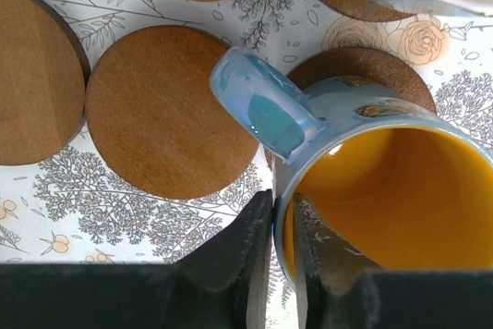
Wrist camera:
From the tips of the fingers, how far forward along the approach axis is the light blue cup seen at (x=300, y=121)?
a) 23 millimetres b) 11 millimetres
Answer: b
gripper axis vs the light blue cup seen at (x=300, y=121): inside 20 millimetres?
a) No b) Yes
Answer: a
